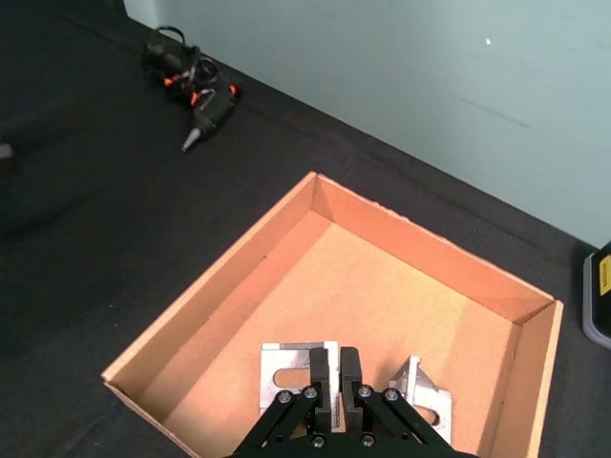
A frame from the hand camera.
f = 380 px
How far away does pixel column 528, row 224 sit from the point where this was shot? Answer: 14.0in.
Which is the closer of the two, pixel column 416, row 405 or pixel column 392, row 405? Answer: Pixel column 392, row 405.
Who is nearer to the camera, pixel column 552, row 340 or pixel column 39, row 433? Answer: Pixel column 39, row 433.
Depth reading at pixel column 14, row 383? Answer: 8.3in.
Compute the norm of the vector from pixel column 123, row 432 to pixel column 416, row 405. Answer: 6.6in.
